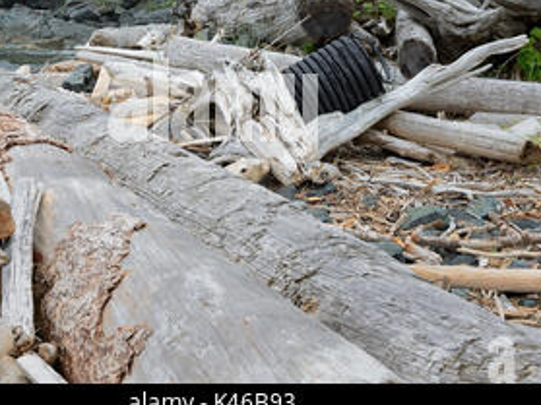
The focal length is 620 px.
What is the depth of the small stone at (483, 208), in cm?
349.5
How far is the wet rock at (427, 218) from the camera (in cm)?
330.7
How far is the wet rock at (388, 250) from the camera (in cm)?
290.0
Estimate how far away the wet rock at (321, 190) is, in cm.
395.6
